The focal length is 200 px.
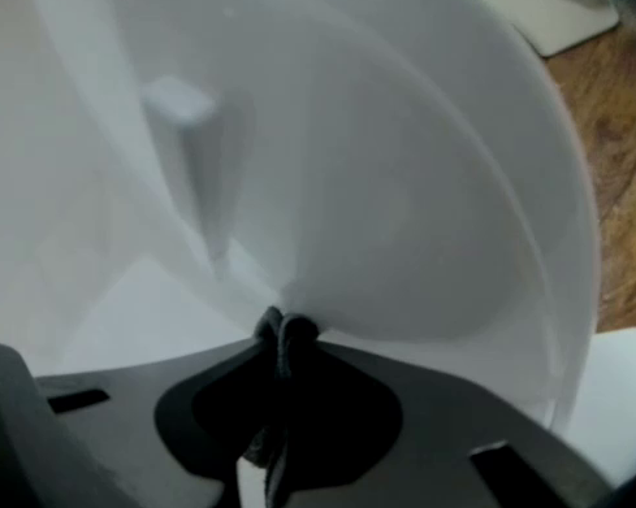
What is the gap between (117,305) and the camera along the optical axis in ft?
0.335

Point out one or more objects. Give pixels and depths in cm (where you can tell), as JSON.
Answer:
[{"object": "dark cloth", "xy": [293, 330]}, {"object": "open cabinet", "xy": [116, 298], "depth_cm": 10.3}]

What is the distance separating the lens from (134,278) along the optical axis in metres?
0.113

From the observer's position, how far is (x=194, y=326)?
130 mm

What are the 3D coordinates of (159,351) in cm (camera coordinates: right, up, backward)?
(-11.6, -7.8, -11.2)

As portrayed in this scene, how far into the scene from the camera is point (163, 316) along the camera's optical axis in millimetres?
120

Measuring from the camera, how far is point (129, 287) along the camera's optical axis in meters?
0.110

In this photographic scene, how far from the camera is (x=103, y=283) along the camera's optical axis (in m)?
0.098

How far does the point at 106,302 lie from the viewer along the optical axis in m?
0.097

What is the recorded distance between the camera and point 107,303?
98mm
